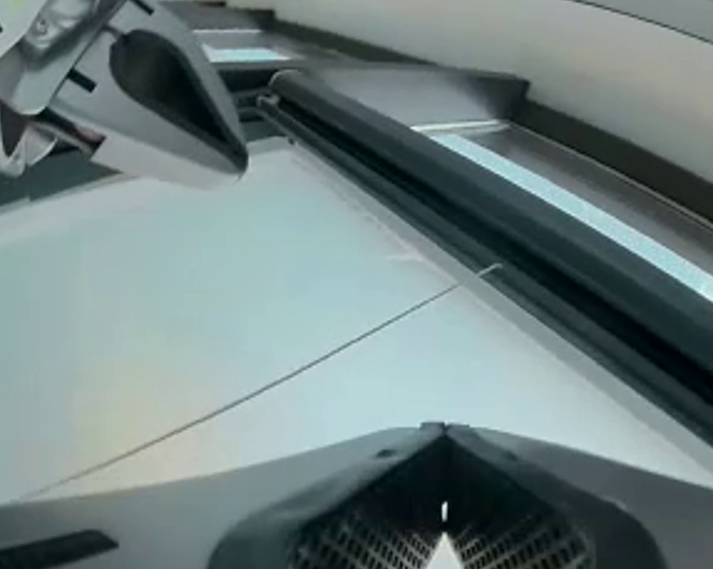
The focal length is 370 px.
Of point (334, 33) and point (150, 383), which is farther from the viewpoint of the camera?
point (334, 33)

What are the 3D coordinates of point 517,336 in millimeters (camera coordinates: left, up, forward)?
(-140, -49, 309)

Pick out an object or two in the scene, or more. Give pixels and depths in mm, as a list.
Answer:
- bar (637, 314): 199 mm

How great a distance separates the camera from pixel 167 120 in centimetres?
17.6

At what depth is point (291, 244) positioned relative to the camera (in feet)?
1.252

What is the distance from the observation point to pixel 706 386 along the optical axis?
16.8 cm

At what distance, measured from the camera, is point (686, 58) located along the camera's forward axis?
526 millimetres

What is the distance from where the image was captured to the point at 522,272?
0.249 meters

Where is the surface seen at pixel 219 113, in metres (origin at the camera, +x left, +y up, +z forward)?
(0.082, 0.096, 0.205)

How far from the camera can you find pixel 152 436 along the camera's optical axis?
22.4 centimetres

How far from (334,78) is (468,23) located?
0.718 meters

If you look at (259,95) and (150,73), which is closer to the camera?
(150,73)

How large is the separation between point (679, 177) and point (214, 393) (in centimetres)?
95.3

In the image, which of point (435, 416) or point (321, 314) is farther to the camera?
point (321, 314)

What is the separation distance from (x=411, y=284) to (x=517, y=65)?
35.56 inches

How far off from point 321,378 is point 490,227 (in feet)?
0.554

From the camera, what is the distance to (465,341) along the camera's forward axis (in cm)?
30.5

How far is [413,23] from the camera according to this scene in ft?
3.708
